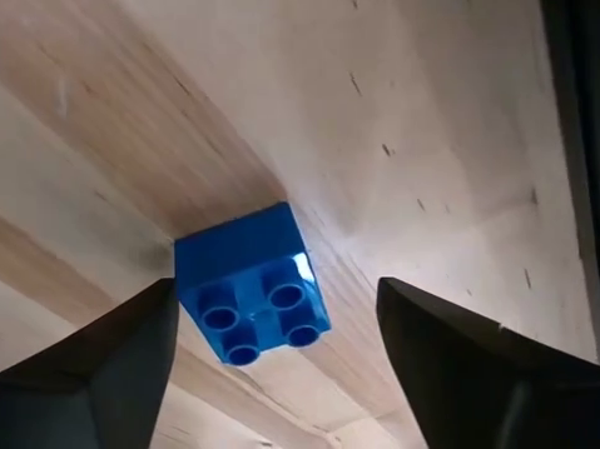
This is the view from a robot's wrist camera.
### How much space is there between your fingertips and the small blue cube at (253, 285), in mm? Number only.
19

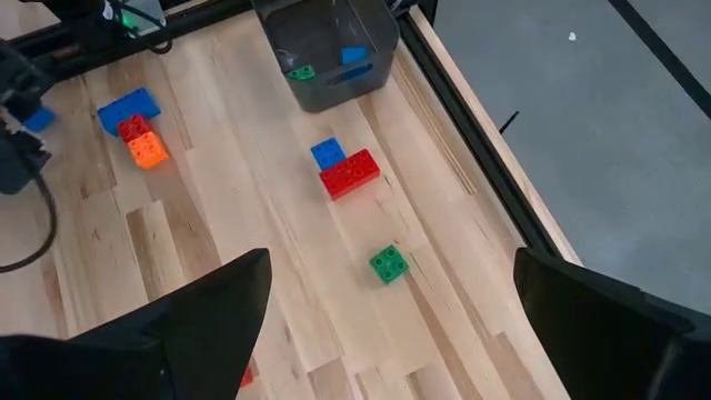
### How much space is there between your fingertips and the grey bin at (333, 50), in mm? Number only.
437

